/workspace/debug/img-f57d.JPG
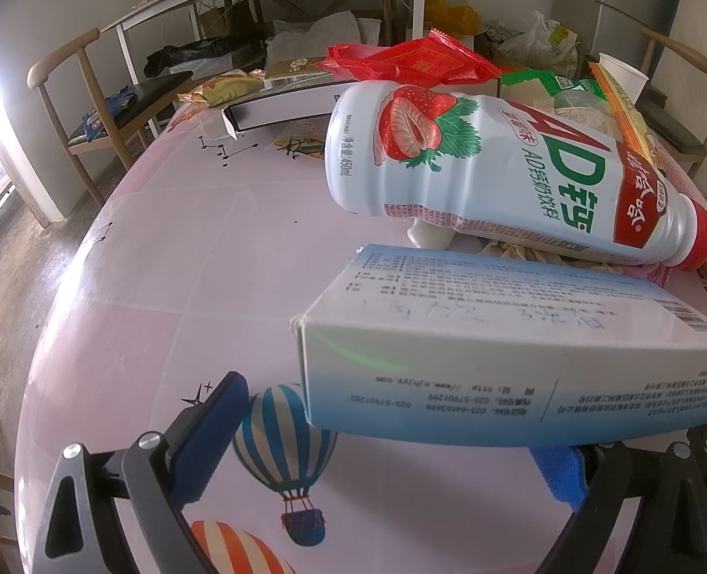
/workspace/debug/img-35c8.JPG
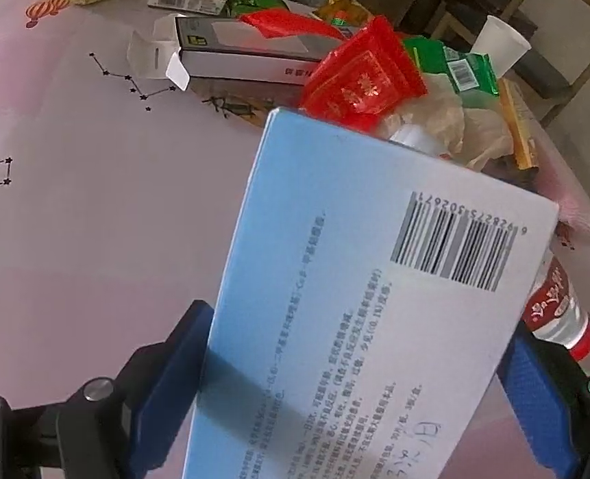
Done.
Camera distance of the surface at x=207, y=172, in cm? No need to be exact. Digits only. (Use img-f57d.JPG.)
21
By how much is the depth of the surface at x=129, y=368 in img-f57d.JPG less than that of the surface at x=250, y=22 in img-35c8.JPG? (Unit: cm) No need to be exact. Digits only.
15
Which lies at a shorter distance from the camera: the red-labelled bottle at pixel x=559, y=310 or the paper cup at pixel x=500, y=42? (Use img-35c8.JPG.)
red-labelled bottle
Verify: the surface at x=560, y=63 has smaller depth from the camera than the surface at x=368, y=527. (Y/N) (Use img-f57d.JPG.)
N
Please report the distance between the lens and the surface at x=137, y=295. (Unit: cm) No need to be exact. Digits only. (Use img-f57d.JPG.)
15
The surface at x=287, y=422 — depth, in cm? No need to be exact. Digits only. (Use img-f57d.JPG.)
11
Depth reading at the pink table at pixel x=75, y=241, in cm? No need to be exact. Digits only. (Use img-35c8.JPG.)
19
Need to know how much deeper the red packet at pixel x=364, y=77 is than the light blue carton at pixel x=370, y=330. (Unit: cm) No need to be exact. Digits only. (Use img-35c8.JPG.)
17
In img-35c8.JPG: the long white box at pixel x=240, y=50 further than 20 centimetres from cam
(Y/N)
Y
